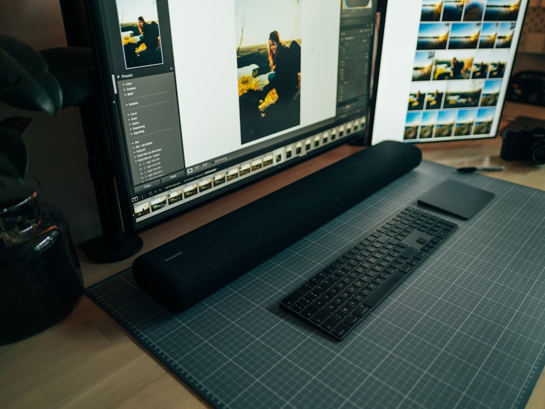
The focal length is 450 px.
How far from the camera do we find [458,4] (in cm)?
109

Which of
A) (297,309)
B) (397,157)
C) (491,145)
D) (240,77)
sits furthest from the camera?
(491,145)

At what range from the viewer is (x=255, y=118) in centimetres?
85

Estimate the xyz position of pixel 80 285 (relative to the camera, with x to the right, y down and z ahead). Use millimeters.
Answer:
(-295, 125, 702)

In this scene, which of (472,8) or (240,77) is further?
(472,8)

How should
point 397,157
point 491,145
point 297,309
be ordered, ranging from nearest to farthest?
point 297,309 < point 397,157 < point 491,145

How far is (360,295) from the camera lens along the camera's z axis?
2.26 ft

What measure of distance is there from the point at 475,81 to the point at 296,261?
30.0 inches

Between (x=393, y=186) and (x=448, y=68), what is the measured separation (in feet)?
1.21

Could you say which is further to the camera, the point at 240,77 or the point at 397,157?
the point at 397,157

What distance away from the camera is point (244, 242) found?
0.75 meters

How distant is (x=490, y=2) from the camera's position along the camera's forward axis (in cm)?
111

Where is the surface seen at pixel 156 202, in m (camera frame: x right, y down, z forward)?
(-0.19, 0.00, 0.73)

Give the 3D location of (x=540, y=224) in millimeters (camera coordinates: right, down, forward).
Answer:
(529, 39, 888)

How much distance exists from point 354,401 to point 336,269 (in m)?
0.26

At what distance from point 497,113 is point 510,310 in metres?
0.76

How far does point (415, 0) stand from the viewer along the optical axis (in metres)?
1.07

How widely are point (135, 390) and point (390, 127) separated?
904 millimetres

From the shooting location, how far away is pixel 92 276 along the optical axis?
77cm

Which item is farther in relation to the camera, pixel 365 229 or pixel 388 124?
pixel 388 124

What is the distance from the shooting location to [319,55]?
94cm

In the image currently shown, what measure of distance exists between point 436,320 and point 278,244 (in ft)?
0.93

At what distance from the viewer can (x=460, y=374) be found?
56 cm
